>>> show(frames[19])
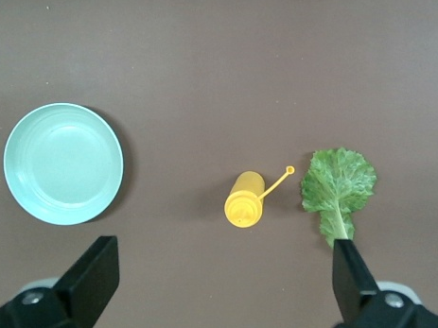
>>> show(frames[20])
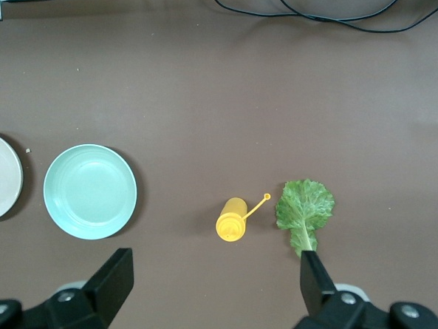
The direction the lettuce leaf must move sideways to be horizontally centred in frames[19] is left.
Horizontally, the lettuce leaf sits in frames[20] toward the right.
